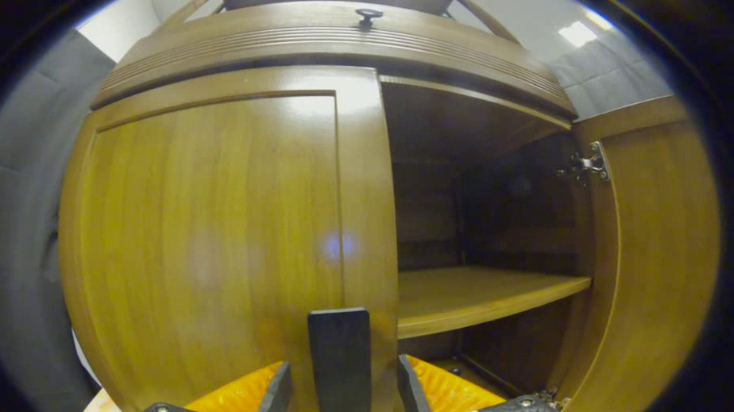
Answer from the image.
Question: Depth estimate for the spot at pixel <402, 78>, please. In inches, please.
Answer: Estimated at 8.3 in.

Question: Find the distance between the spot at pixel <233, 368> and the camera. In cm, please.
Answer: I'd say 10.8 cm.

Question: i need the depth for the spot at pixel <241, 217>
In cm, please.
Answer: Approximately 12.8 cm.

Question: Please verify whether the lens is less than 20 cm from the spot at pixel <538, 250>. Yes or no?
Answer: no

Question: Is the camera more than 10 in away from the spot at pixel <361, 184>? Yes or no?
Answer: no

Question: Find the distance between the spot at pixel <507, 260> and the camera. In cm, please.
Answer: Close to 40.2 cm.

